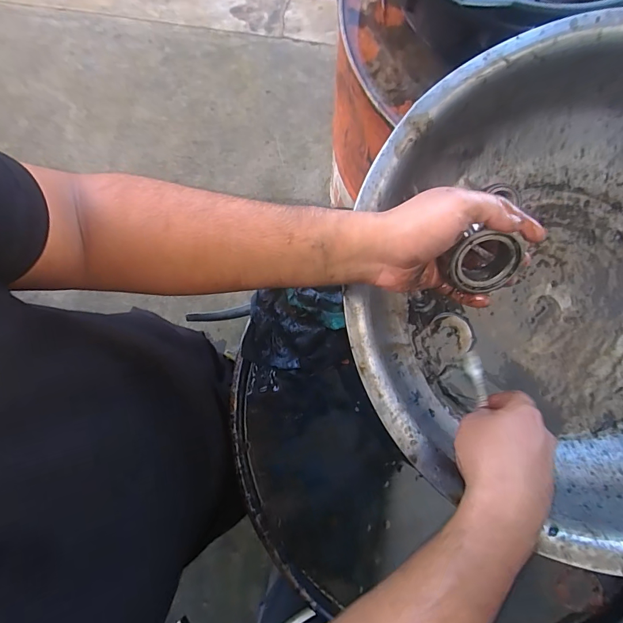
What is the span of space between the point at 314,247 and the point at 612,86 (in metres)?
0.422

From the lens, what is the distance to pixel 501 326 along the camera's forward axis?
1.691ft

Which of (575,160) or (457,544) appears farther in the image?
(575,160)

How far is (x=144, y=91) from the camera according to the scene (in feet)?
5.030

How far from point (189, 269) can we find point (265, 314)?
191mm

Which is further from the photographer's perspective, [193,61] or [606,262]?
[193,61]

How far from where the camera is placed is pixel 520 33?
39.0 centimetres

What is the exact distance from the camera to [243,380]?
490 millimetres

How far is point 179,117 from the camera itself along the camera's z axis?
5.037 feet

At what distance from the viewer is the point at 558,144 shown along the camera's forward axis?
0.511m

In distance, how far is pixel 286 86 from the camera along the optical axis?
1603 mm

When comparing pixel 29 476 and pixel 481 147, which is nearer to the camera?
pixel 29 476

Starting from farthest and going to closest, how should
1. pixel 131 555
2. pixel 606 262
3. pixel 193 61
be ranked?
pixel 193 61 → pixel 606 262 → pixel 131 555

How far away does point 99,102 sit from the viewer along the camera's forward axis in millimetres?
1548

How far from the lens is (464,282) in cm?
34.7

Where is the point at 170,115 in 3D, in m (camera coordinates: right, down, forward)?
(-0.550, -0.763, 1.532)

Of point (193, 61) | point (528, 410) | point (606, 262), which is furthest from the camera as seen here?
point (193, 61)

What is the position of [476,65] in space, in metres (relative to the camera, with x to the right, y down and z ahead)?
(0.164, -0.244, 0.391)

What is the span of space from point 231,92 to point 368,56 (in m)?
1.158

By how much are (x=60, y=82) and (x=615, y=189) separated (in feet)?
6.454

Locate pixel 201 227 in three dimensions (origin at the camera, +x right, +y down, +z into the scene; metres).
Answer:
(-0.082, -0.063, 0.293)

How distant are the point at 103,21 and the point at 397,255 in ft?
6.402
